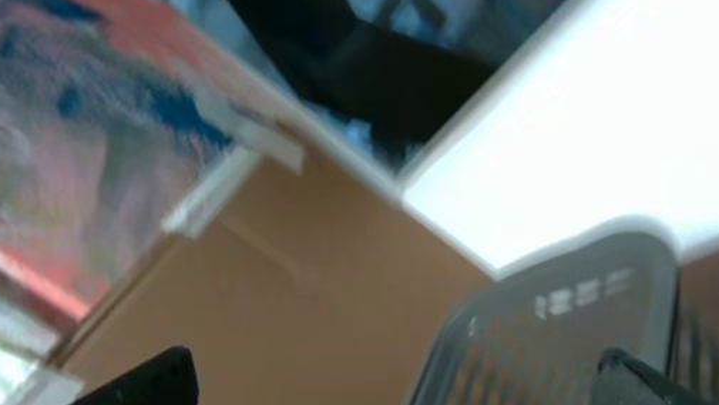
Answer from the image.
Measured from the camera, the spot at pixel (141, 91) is 67.1 cm away.
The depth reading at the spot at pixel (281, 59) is 74.2 cm.
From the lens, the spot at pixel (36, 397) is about 47.0 cm away.
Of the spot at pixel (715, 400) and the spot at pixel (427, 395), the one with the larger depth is the spot at pixel (427, 395).
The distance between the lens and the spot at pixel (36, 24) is 64.4 cm.
